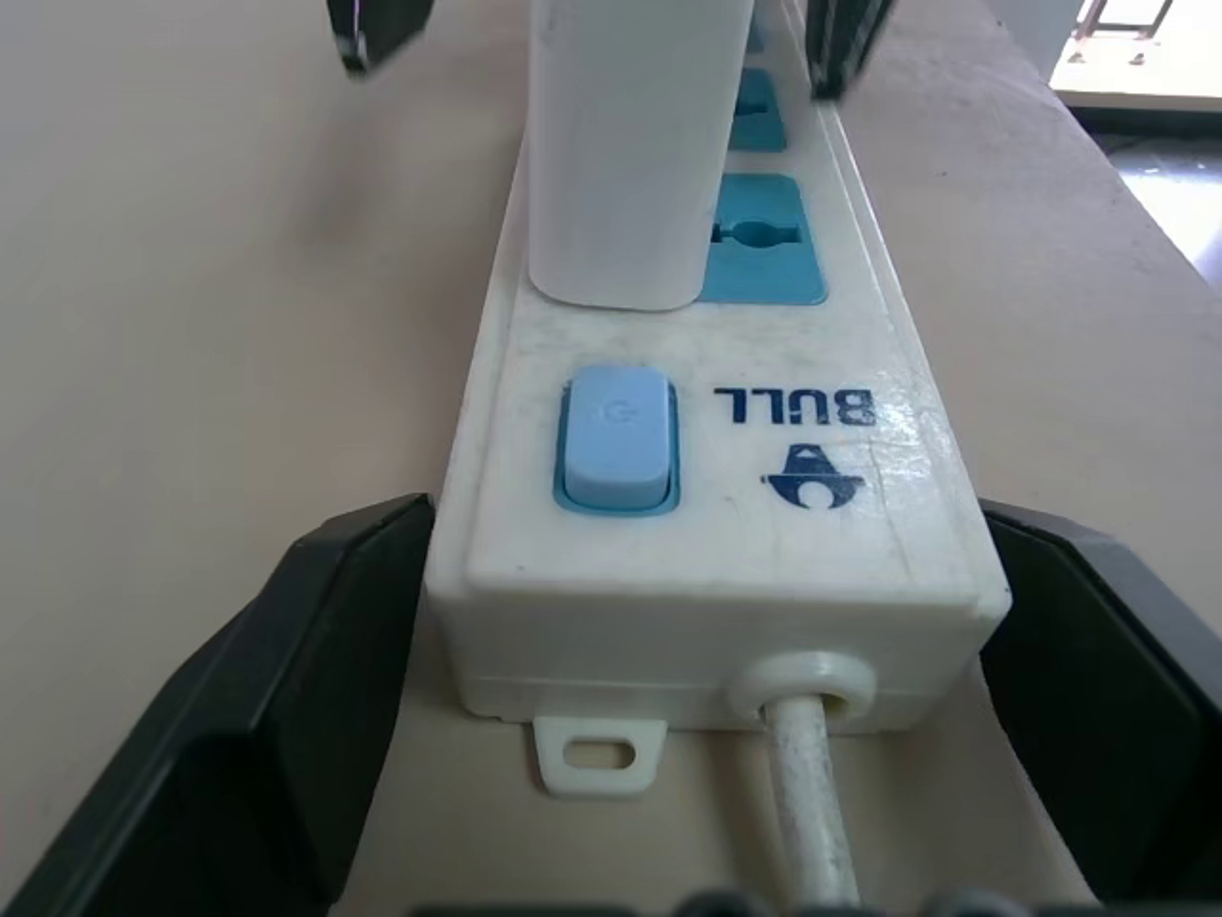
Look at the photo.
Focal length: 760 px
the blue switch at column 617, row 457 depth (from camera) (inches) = 3
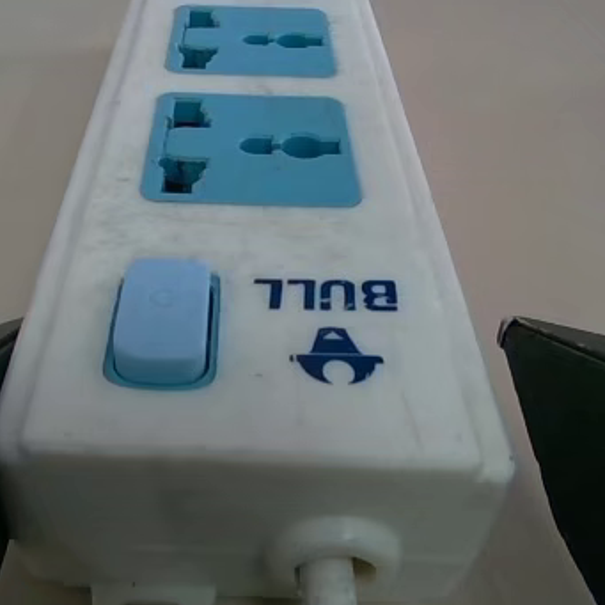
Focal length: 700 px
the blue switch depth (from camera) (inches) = 3
